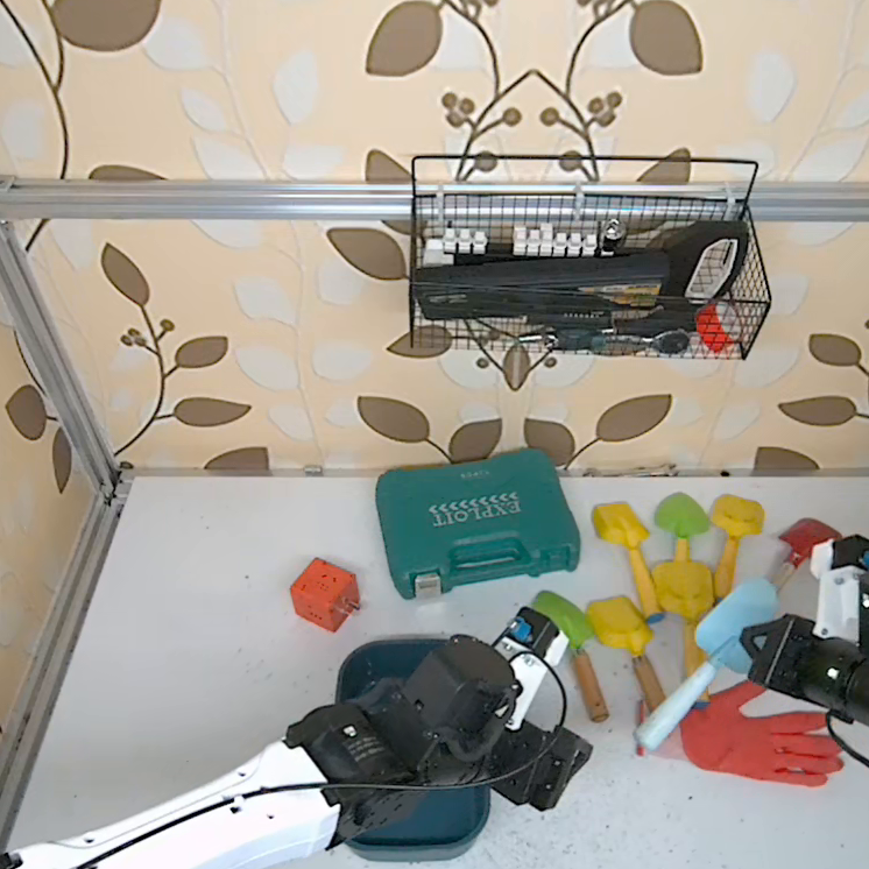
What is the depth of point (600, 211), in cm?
92.6
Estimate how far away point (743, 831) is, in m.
0.907
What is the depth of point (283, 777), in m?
0.531
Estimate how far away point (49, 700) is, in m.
1.019
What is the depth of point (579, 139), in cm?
90.0
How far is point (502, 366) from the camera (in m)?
1.131
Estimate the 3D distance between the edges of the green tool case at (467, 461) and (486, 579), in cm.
16.8
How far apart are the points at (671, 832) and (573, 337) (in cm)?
52.8
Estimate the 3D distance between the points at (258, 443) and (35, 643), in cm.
39.5
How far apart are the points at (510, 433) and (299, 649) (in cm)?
42.7
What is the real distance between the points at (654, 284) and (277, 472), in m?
0.636
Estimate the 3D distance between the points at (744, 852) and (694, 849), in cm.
5.5
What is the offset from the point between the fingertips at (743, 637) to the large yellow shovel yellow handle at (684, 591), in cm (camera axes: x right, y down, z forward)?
0.4, -3.6, 23.4
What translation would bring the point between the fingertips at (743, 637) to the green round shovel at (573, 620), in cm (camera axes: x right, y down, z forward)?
-13.2, 0.0, 23.2
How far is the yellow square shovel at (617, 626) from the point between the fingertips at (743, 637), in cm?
22.2
